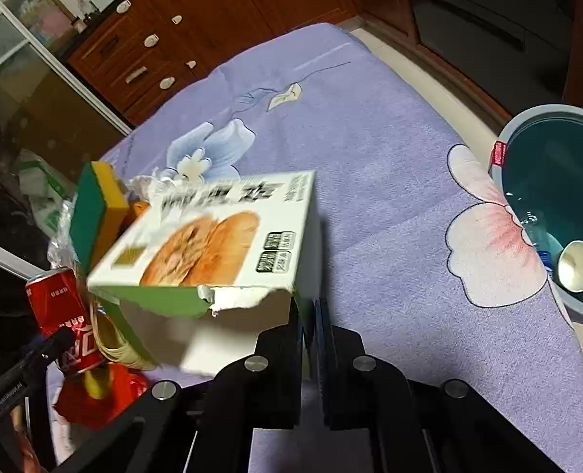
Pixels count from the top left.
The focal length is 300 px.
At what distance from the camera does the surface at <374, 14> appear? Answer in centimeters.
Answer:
94.3 centimeters
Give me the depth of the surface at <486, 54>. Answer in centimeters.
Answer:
49.7 centimeters
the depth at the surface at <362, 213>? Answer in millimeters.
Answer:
194 millimeters
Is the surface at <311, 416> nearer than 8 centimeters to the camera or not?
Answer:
no
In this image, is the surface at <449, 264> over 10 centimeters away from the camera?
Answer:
yes
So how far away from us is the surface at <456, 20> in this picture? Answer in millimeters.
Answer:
517 millimeters
